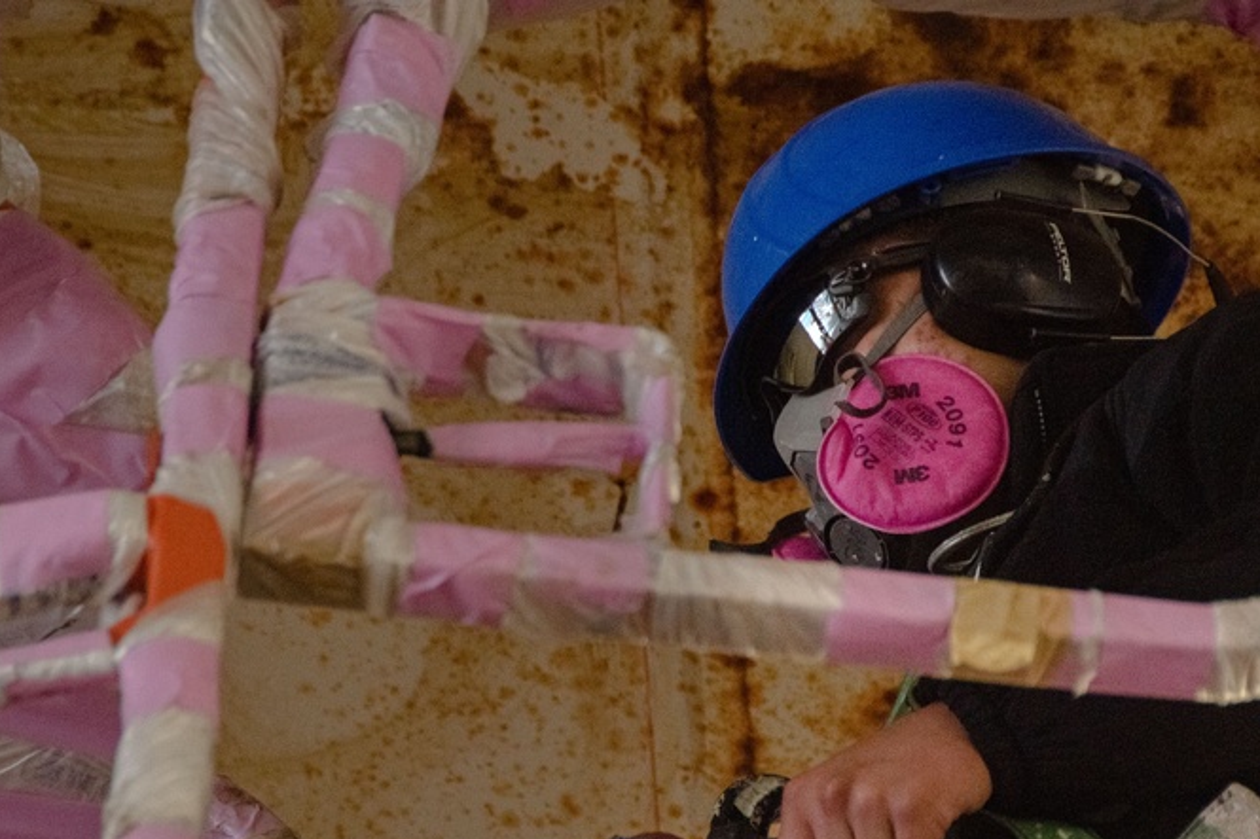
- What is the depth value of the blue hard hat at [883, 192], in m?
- 1.635 m
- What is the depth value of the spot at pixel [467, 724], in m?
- 2.124 m
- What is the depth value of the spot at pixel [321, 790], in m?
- 2.122 m
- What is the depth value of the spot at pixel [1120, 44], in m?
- 1.974 m
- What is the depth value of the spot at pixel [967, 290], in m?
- 1.554 m
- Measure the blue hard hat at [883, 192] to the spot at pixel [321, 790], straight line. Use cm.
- 71.3 cm
